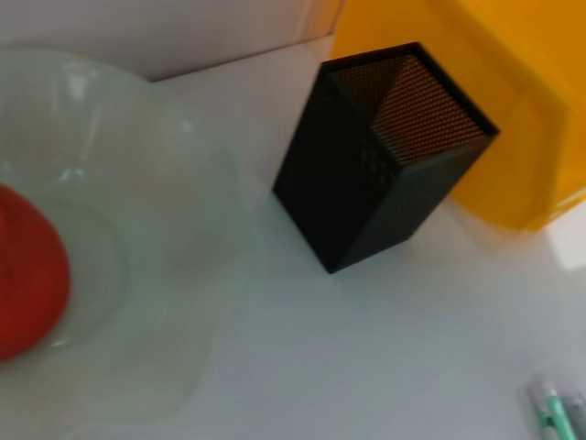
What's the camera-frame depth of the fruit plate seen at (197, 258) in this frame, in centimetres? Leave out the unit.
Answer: 30.3
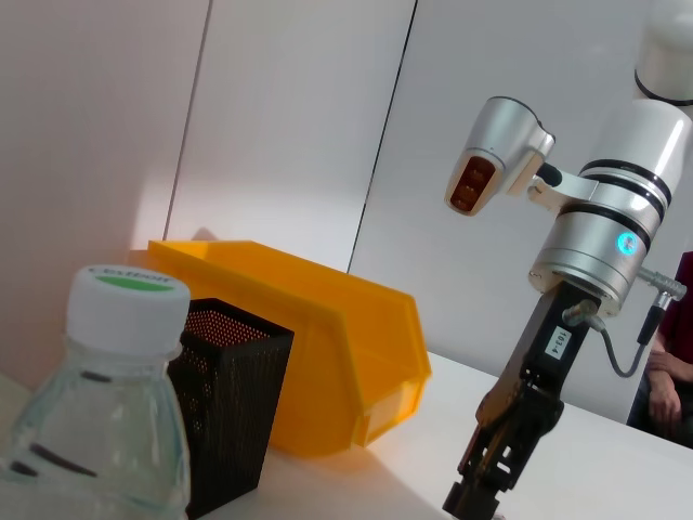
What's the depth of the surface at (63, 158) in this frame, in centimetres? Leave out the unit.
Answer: 45.6
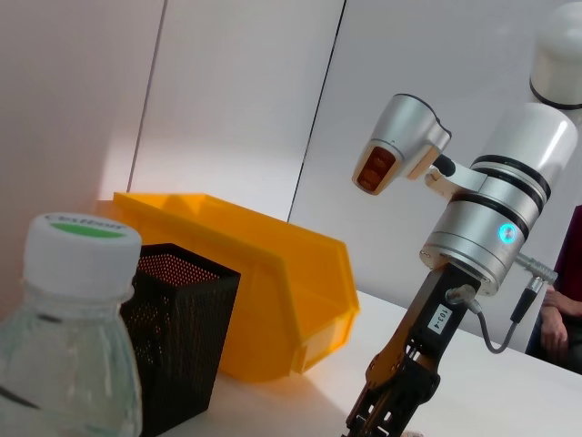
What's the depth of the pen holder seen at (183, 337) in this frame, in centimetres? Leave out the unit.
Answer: 36.0
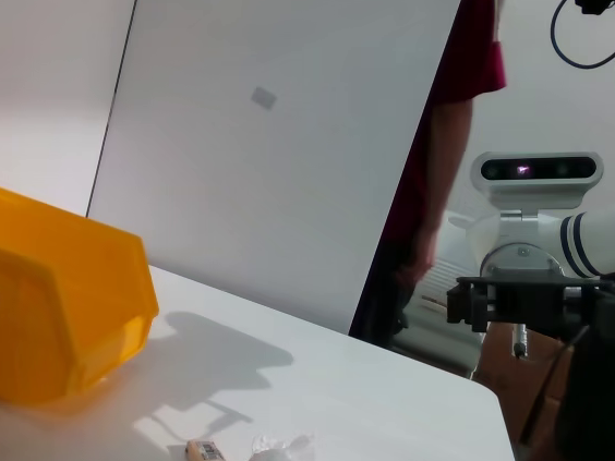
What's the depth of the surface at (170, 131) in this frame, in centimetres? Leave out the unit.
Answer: 89.4
